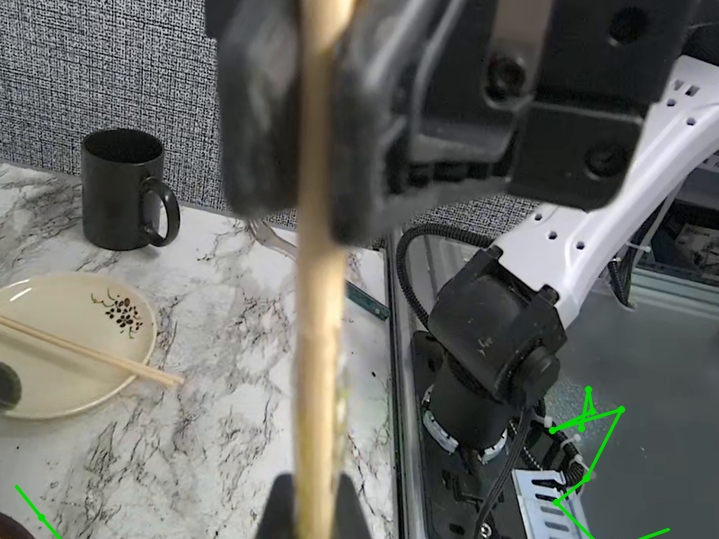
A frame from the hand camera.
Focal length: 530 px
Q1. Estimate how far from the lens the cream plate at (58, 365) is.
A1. 407 mm

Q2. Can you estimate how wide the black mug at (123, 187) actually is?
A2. 88 mm

